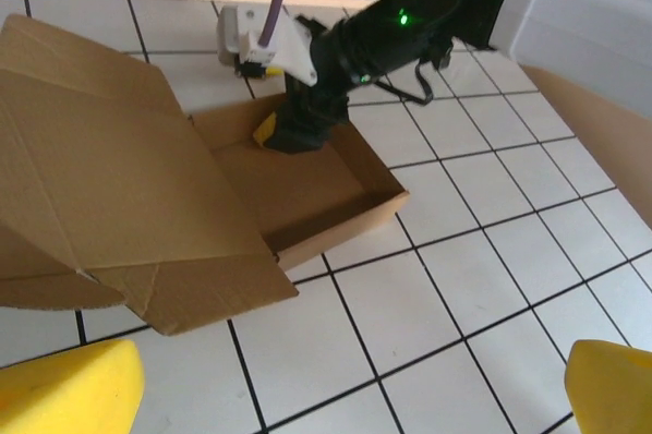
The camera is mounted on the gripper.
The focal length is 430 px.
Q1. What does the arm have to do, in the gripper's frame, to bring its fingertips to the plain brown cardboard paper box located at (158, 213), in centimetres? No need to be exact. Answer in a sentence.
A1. Using the gripper's own axes, the move from the fingertips to the plain brown cardboard paper box located at (158, 213) is 12 cm to the left, 5 cm down and 16 cm forward.

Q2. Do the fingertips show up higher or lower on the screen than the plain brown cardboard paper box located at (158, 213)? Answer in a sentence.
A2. The fingertips are lower in the image.

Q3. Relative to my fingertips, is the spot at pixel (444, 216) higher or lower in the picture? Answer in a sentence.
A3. The spot at pixel (444, 216) is higher in the picture.

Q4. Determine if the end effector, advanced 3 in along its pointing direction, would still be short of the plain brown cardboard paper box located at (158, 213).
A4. Yes

